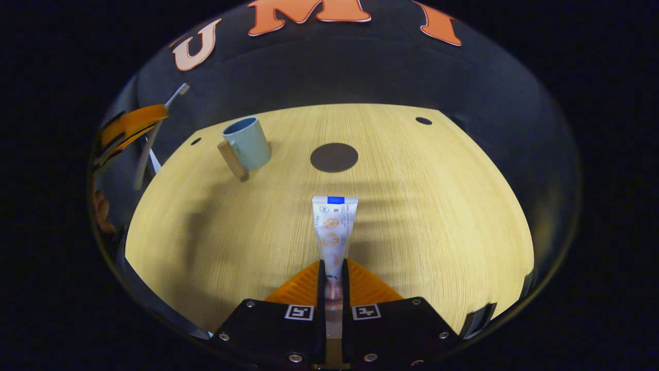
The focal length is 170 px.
**Question:** What's the as-the-crow-flies distance from the pale blue cup at (247, 143) to the dark round coaster at (333, 157)?
**Answer:** Roughly 6.8 inches

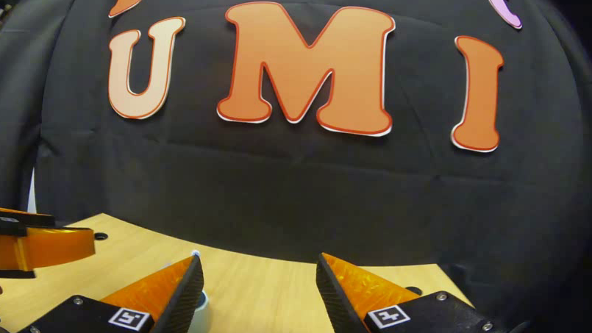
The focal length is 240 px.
**Question:** What's the as-the-crow-flies distance from the spot at pixel (278, 265) to the spot at pixel (412, 87)?
**Answer:** Roughly 21.9 inches

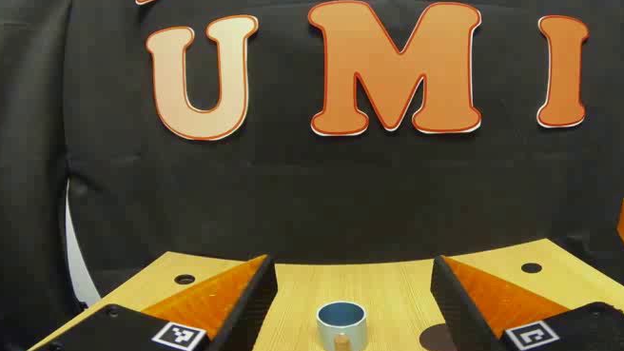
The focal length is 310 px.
**Question:** What's the as-the-crow-flies distance from the pale-blue cup at (341, 328) to the spot at pixel (139, 254)?
**Answer:** Roughly 27.1 inches

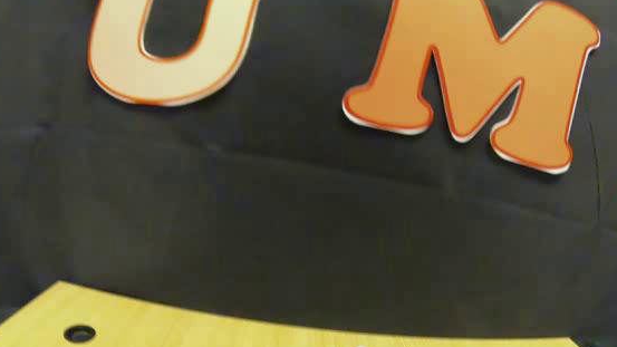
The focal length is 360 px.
**Question:** What's the as-the-crow-flies distance from the spot at pixel (595, 150) to the spot at pixel (135, 173)?
**Answer:** Roughly 29.7 inches

